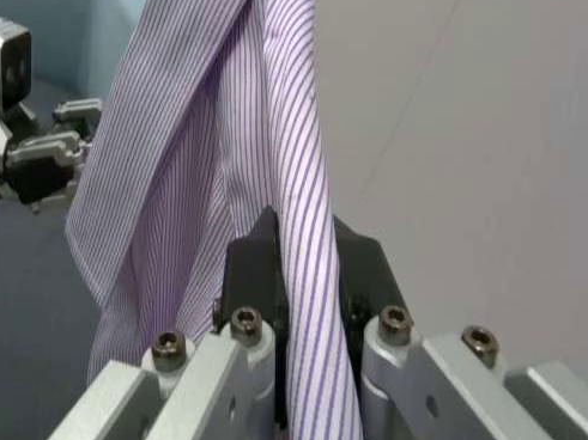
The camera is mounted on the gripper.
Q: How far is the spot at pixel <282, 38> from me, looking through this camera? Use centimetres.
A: Approx. 14.2 cm.
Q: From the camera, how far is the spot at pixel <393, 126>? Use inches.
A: Approx. 30.7 in.
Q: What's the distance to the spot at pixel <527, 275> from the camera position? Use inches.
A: Approx. 25.4 in.
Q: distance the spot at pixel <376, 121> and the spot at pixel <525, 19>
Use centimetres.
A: Approx. 26.3 cm.
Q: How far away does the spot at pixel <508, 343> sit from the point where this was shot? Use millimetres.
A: Approx. 659 mm.
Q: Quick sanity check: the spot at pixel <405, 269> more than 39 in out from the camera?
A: Nope.
